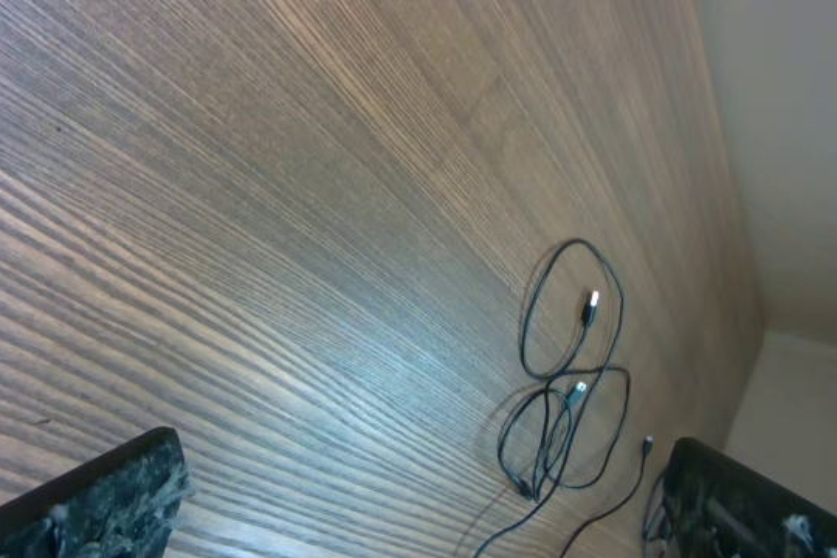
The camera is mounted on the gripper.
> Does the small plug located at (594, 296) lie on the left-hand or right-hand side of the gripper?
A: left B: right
B
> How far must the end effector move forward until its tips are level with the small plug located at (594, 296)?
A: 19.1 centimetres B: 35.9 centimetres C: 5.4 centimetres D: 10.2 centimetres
B
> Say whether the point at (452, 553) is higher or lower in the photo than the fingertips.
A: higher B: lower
B
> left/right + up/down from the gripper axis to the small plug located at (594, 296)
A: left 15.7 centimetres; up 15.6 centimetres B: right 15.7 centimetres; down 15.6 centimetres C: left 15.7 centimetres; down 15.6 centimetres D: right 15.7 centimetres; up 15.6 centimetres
B
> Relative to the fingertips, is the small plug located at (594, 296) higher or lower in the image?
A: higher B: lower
A
